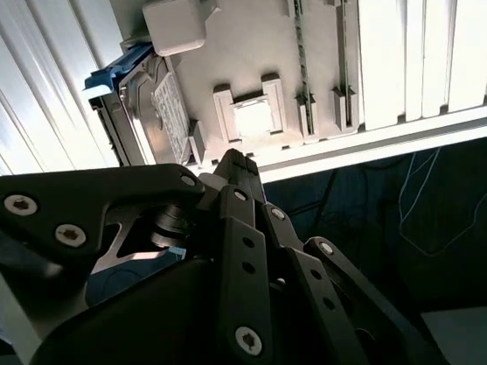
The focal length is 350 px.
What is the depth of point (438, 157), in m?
1.279
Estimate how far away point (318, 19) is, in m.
0.301
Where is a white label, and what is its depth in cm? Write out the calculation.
Location: (168, 103)
Edge pixels: (161, 82), (184, 151)
Size in pixels = sqrt((184 - 161)^2 + (151 - 82)^2) = 73 px
Actual size: about 6.3 cm
Distance = focal length * actual size / size in pixels = 350 * 6.3 / 73 = 30.2 cm
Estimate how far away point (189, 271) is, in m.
0.085
